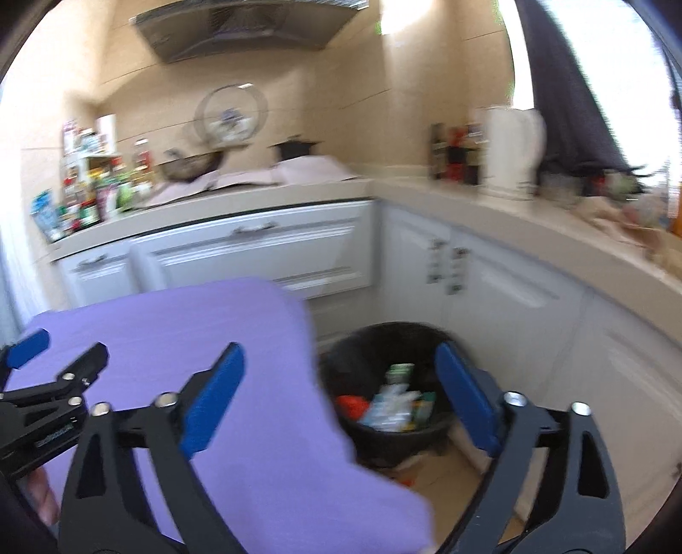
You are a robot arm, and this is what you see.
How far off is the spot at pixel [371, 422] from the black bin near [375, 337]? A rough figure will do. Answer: 18 centimetres
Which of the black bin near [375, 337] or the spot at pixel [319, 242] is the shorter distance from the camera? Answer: The black bin near [375, 337]
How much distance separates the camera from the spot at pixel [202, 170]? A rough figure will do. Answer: 81 centimetres
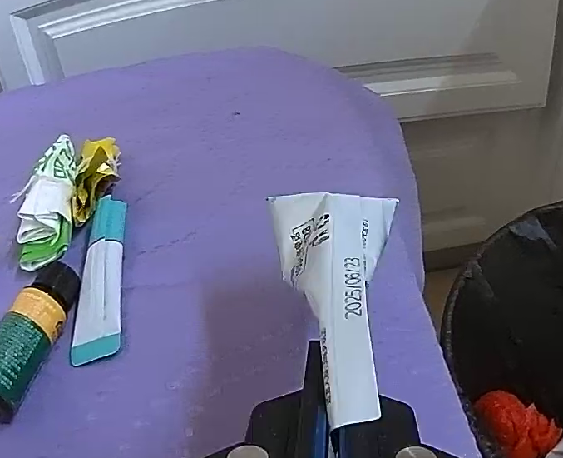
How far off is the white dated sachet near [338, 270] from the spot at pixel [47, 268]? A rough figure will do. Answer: 14 centimetres
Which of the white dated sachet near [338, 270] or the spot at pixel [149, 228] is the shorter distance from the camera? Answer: The white dated sachet near [338, 270]
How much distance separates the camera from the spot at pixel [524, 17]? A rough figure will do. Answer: 60 centimetres
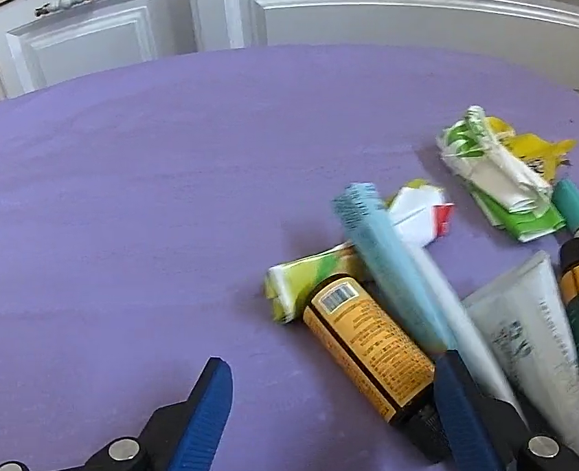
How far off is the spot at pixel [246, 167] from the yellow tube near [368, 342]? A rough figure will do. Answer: 14 centimetres
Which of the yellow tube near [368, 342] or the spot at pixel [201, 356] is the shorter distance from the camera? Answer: The yellow tube near [368, 342]
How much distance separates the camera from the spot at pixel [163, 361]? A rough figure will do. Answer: 15 centimetres
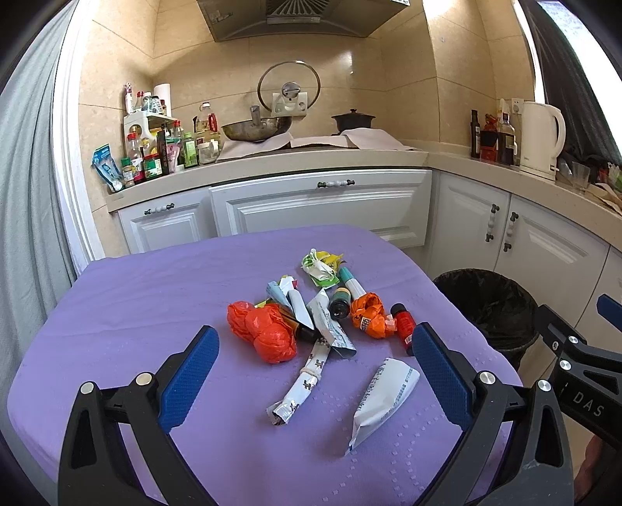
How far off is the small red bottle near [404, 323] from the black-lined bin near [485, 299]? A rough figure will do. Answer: 40 centimetres
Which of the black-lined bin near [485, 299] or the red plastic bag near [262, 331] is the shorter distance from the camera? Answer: The red plastic bag
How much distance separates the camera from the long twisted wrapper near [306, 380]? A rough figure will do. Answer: 20 centimetres
